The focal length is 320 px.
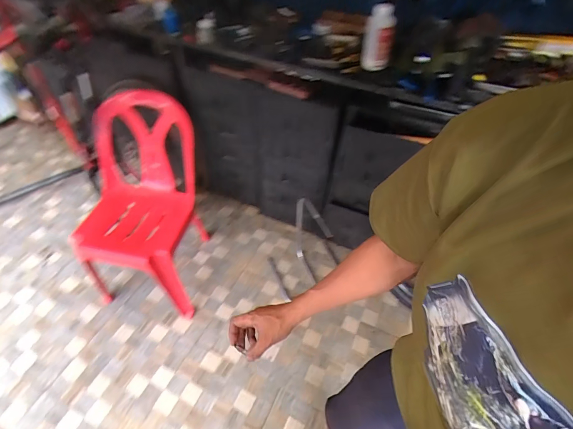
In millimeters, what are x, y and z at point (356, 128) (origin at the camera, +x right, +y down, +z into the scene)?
(253, -311, 1149)

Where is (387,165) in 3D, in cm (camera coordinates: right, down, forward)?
(39.9, -19.4, 125.3)

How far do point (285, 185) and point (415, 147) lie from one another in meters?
0.666

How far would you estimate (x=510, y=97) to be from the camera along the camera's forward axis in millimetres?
230

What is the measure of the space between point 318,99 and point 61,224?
150.2 centimetres

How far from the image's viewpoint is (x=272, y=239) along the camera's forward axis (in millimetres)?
1704

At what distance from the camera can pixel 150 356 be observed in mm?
1309

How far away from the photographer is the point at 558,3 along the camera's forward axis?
1.020 metres

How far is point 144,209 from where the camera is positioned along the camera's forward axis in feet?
4.473

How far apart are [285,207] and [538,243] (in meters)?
1.507

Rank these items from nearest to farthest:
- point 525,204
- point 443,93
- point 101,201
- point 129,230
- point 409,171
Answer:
point 525,204 < point 409,171 < point 443,93 < point 101,201 < point 129,230

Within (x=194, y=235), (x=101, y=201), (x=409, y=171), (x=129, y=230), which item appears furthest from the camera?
(x=194, y=235)

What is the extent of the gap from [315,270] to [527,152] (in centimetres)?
143.6

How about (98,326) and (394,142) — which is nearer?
(394,142)

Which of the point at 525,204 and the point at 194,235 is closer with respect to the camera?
the point at 525,204

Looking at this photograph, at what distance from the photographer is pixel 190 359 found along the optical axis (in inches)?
52.18

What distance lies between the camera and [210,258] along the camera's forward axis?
1.632m

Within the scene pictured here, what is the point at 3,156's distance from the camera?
208.2 cm

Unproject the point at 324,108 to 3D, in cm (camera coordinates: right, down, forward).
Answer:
(13.7, -38.7, 115.7)

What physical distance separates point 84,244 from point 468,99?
1351 millimetres

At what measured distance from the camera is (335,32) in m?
1.326

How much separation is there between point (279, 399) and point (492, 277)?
119.8 centimetres

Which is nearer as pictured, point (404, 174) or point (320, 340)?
point (404, 174)
